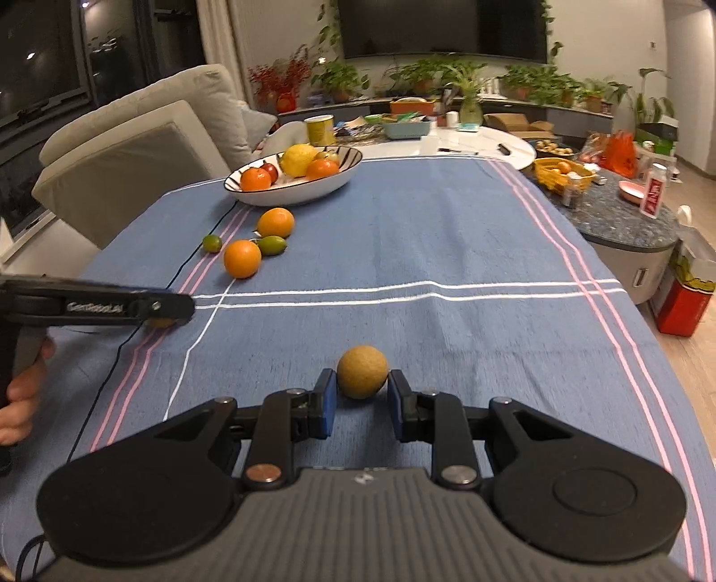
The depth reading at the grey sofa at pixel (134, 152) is 495 mm.
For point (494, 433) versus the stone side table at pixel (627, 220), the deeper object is the stone side table at pixel (627, 220).
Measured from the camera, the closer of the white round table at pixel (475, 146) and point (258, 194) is point (258, 194).
